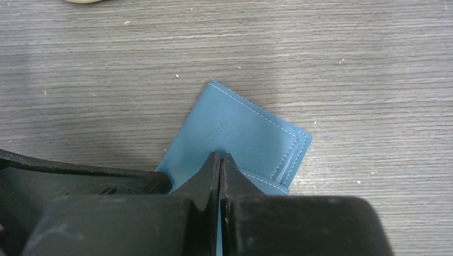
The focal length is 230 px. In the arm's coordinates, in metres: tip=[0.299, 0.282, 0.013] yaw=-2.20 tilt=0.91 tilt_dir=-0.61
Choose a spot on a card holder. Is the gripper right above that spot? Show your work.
Card holder: at (235, 128)
Where the gripper would land: (219, 157)
Error right in the image ≈ 0.011 m
Error up in the image ≈ 0.019 m
Image right, in the arm's axes = (cos(yaw), sin(yaw)) = (cos(-2.20), sin(-2.20)) = (-0.589, -0.808)
Image up, in the arm's axes = (-sin(yaw), cos(yaw)) = (0.808, -0.589)
Move = error right · image right + error up · image up = 0.011 · (-0.589, -0.808) + 0.019 · (0.808, -0.589) = (0.009, -0.020) m
New position = tip + move = (0.299, 0.282) + (0.009, -0.020) = (0.308, 0.262) m
Distance to move = √(0.009² + (-0.020)²) = 0.022 m
Lined up (within 0.02 m)? 0.022 ≥ 0.02, so no
